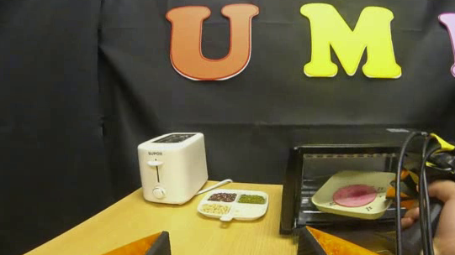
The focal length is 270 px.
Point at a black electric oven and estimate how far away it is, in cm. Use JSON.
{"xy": [294, 192], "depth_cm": 42.3}
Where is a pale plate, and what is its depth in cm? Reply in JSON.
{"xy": [329, 197], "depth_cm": 44.2}
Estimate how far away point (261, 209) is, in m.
0.527
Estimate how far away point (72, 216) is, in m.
0.711
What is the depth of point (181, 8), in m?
0.823
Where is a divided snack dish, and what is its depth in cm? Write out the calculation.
Location: (233, 204)
Opposite edges: (198, 205), (268, 205)
Size in pixels = 268 − 198 = 70 px
Real size ≈ 14.9 cm
Depth = focal length × real size / size in pixels = 270 × 14.9 / 70 = 57.5 cm
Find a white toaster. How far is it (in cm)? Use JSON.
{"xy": [172, 167], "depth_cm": 56.6}
